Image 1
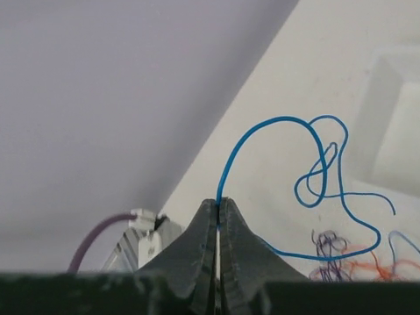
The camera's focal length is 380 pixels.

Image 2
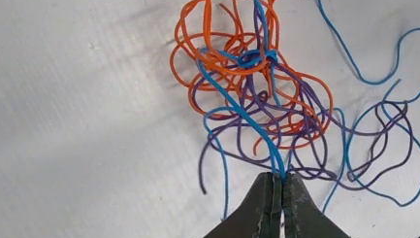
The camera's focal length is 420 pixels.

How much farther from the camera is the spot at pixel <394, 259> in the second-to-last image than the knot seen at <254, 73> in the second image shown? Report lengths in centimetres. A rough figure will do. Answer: 16 centimeters.
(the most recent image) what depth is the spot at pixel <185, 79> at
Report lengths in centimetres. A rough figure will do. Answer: 26 centimeters.
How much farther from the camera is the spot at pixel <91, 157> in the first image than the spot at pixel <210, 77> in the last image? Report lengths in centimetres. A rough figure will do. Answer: 45 centimeters.
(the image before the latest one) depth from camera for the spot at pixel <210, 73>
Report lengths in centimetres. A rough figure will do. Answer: 72 centimeters.
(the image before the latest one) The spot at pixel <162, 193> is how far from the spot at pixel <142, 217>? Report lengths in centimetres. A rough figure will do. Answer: 47 centimeters.
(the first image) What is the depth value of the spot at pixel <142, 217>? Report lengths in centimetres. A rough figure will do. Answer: 37 centimeters.
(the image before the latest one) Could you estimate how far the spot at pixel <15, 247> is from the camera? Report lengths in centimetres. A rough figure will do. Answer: 74 centimeters.
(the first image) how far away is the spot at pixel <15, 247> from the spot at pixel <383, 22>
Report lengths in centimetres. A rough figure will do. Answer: 75 centimeters.
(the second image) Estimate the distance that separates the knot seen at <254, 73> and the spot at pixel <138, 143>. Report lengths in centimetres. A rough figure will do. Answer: 8 centimeters.
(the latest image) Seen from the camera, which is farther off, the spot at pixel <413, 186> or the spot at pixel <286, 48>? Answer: The spot at pixel <413, 186>.
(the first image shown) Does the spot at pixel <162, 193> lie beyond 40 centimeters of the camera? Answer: Yes.
